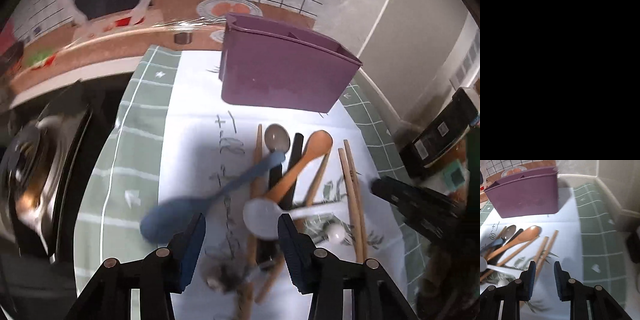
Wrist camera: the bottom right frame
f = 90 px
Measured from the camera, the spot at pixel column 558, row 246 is 17.4 centimeters away.
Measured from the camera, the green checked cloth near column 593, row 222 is 19.5 centimeters away.
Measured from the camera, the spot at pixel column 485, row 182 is 24.6 centimeters away.
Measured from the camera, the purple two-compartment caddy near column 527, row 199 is 18.1 centimeters away.
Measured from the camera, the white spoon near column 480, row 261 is 13.3 centimeters away.
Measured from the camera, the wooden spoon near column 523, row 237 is 17.9 centimeters away.
